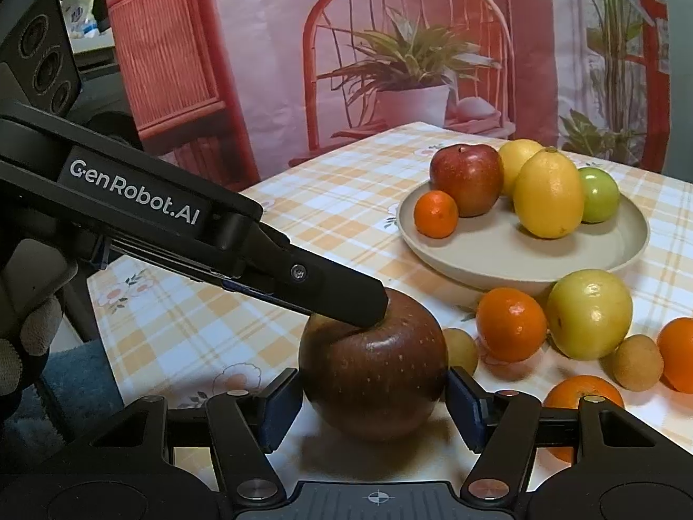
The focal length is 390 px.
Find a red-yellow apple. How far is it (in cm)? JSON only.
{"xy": [466, 171], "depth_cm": 28.6}
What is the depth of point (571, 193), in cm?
24.4
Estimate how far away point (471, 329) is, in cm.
22.2
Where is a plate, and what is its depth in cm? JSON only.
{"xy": [489, 252], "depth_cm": 27.6}
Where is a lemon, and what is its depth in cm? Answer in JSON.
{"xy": [548, 195], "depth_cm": 24.8}
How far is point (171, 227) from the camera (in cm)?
8.1
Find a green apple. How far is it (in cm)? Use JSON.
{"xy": [601, 188], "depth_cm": 26.7}
